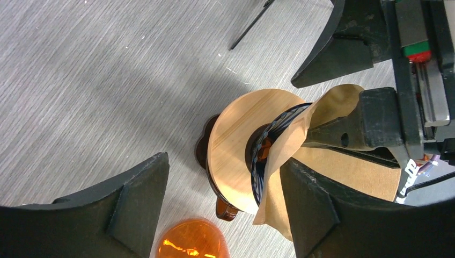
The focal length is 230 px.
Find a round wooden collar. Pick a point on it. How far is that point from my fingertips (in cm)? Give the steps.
Where the fingertips would meet: at (223, 158), depth ≈ 14.9 cm
Round wooden collar: at (253, 110), depth ≈ 21.0 cm
Ahead = object depth − fingertip depth = 21.0 − 14.9 = 6.1 cm
Right of the fingertips ≈ 2.6 cm
Down from the fingertips ≈ -3.6 cm
Straight-line distance = √(ahead² + right² + down²) = √(6.1² + 2.6² + (-3.6)²) = 7.5 cm
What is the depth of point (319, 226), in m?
0.086
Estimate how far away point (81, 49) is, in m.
0.242
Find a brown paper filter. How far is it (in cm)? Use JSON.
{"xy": [372, 178], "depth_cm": 17.8}
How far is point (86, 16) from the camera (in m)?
0.241
